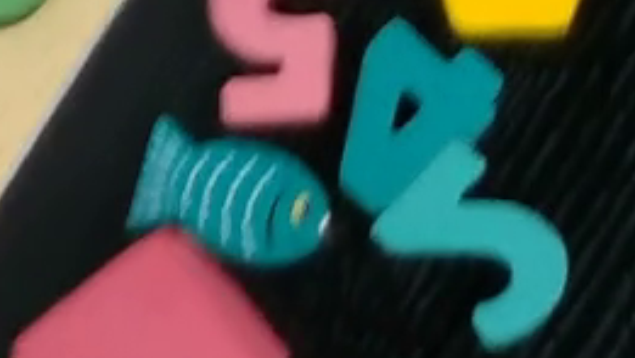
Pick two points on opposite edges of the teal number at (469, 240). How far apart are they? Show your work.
Actual size ≈ 3.9 cm
Opposite edges: (411, 182), (547, 318)
Size in pixels = sqrt((547 - 411)^2 + (318 - 182)^2) = 192 px
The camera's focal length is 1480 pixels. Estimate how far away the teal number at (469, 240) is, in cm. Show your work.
Distance = focal length * actual size / size in pixels = 1480 * 3.9 / 192 = 30.1 cm
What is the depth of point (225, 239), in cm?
31.5
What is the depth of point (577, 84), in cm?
29.7
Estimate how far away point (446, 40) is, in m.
0.302
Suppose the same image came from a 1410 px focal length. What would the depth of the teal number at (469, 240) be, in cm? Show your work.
Distance = focal length * actual size / size in pixels = 1410 * 3.9 / 192 = 28.6 cm
